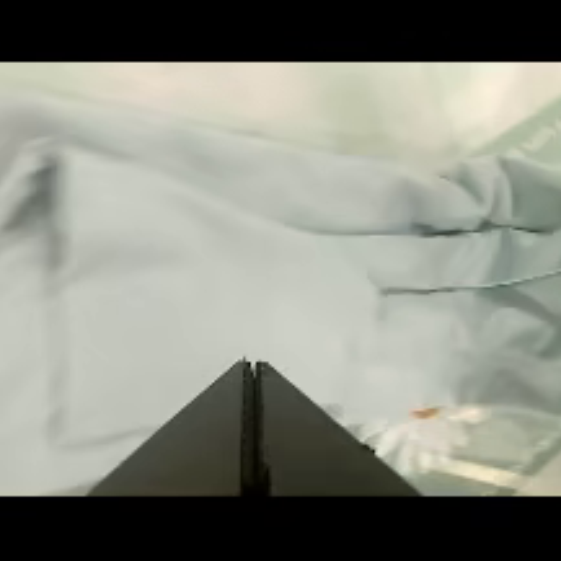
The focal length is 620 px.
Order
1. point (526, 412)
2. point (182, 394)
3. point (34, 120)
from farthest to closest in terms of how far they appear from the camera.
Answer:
point (526, 412) > point (182, 394) > point (34, 120)

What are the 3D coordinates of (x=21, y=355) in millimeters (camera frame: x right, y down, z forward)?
(-119, 35, 282)

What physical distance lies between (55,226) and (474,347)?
0.963 ft

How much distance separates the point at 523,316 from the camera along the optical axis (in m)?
0.46

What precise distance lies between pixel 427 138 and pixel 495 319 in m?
0.14

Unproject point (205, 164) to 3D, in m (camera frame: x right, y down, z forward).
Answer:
(-0.037, -0.058, 0.307)

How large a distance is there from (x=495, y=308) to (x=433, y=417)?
0.09 m

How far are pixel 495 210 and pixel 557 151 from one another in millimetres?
68

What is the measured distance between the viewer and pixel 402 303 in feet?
1.29

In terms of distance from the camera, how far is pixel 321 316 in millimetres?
365

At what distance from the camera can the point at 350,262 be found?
1.205ft

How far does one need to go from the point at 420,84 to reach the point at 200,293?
17.8 centimetres

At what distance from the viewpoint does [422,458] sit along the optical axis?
430mm

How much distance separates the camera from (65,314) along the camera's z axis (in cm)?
28.8

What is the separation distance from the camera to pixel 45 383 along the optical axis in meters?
0.29

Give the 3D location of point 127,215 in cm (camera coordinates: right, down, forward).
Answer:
(-7.2, -3.1, 29.3)

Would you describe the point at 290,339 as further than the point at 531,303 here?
No

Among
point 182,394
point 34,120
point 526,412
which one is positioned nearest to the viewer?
point 34,120

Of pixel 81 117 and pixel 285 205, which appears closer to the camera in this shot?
pixel 81 117

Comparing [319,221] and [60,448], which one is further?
[319,221]

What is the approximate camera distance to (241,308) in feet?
1.10

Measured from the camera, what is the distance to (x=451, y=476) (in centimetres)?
44.8

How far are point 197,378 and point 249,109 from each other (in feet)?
0.47
